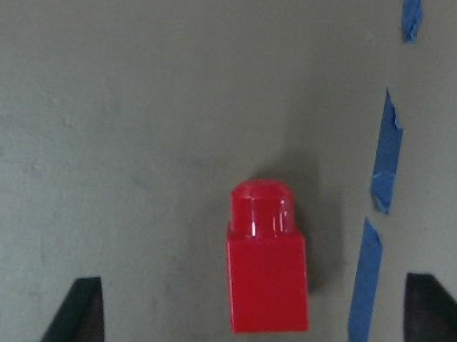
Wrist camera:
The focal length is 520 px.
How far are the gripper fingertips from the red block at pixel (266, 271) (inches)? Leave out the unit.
1.8

